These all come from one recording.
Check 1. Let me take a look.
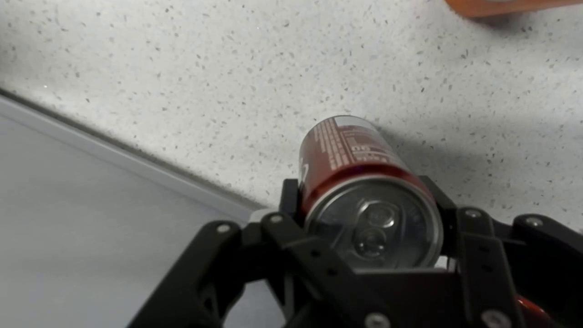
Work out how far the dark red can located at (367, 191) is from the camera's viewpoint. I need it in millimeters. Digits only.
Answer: 128
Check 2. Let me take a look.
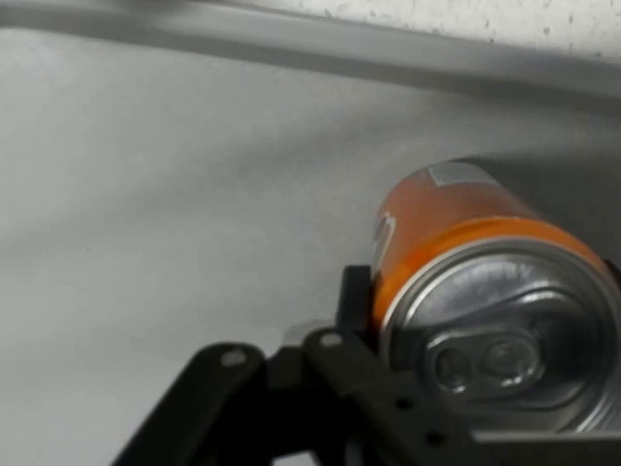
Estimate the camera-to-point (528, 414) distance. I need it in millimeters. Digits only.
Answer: 127
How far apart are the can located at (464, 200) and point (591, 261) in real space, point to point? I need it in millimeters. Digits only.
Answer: 37
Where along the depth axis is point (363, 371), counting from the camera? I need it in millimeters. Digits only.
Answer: 111
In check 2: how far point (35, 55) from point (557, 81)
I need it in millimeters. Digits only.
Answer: 189
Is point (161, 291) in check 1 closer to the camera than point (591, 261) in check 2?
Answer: yes
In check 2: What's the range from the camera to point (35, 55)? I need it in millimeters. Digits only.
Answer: 236
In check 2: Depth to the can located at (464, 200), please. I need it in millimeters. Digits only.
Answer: 151
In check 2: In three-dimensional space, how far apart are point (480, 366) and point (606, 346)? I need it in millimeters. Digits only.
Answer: 27
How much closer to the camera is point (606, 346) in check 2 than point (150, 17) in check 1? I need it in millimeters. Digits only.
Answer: 78
